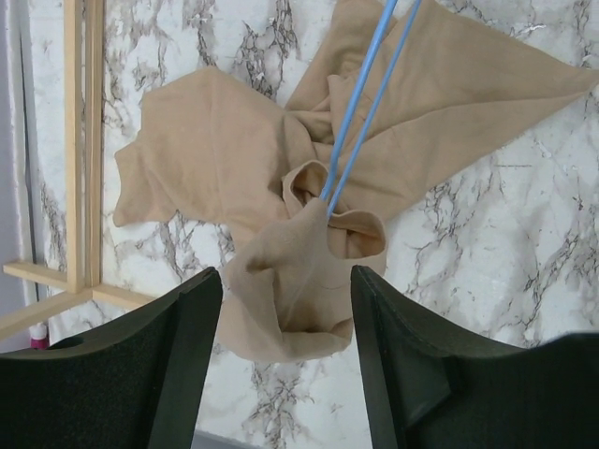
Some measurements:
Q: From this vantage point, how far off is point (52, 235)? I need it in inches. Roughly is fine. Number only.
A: 20
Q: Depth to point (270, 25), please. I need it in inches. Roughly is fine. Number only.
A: 15
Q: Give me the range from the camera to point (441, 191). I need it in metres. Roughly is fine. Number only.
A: 0.37
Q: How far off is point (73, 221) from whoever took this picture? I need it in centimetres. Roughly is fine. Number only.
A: 43
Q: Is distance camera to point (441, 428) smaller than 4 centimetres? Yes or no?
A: no
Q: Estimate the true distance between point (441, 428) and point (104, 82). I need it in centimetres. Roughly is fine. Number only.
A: 50
